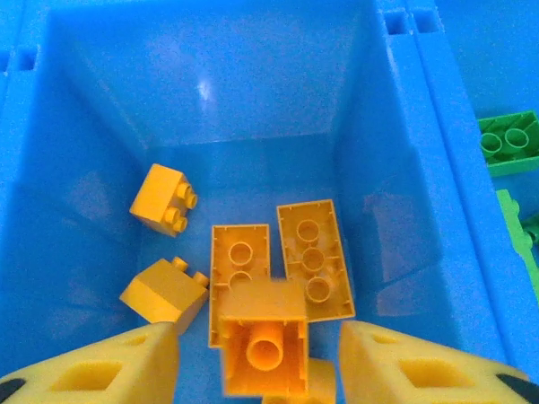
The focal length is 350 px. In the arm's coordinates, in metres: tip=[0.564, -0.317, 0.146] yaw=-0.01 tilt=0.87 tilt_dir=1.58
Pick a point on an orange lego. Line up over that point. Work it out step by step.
Orange lego: at (312, 251)
Spot straight below the gripper: (260, 346)
Offset right in the image ≈ 0.028 m
Offset up in the image ≈ 0.049 m
Image right, in the arm's axes = (cos(yaw), sin(yaw)) = (cos(-0.01), sin(-0.01)) = (1.000, -0.010)
Image up, in the arm's axes = (-sin(yaw), cos(yaw)) = (0.010, 1.000)
Move = offset right × image right + offset up × image up = 0.028 × (1.000, -0.010) + 0.049 × (0.010, 1.000) = (0.028, 0.049) m
Goal = tip + move = (0.564, -0.317) + (0.028, 0.049) = (0.592, -0.268) m
Distance to move = √(0.028² + 0.049²) = 0.056 m
Lined up before moving (within 0.02 m)? 0.056 ≥ 0.02, so no
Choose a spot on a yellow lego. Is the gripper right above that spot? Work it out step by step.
Yellow lego: at (165, 197)
Spot straight below the gripper: (260, 346)
Offset right in the image ≈ -0.053 m
Offset up in the image ≈ 0.080 m
Image right, in the arm's axes = (cos(yaw), sin(yaw)) = (cos(-0.01), sin(-0.01)) = (1.000, -0.010)
Image up, in the arm's axes = (-sin(yaw), cos(yaw)) = (0.010, 1.000)
Move = offset right × image right + offset up × image up = -0.053 × (1.000, -0.010) + 0.080 × (0.010, 1.000) = (-0.052, 0.081) m
Goal = tip + move = (0.564, -0.317) + (-0.052, 0.081) = (0.512, -0.236) m
Distance to move = √((-0.052)² + 0.081²) = 0.096 m
Lined up (within 0.02 m)? 0.096 ≥ 0.02, so no
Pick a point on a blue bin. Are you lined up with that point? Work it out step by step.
Blue bin: at (281, 98)
Spot straight below the gripper: (260, 346)
Offset right in the image ≈ 0.013 m
Offset up in the image ≈ 0.129 m
Image right, in the arm's axes = (cos(yaw), sin(yaw)) = (cos(-0.01), sin(-0.01)) = (1.000, -0.010)
Image up, in the arm's axes = (-sin(yaw), cos(yaw)) = (0.010, 1.000)
Move = offset right × image right + offset up × image up = 0.013 × (1.000, -0.010) + 0.129 × (0.010, 1.000) = (0.014, 0.129) m
Goal = tip + move = (0.564, -0.317) + (0.014, 0.129) = (0.578, -0.188) m
Distance to move = √(0.014² + 0.129²) = 0.130 m
Lined up (within 0.02 m)? 0.130 ≥ 0.02, so no
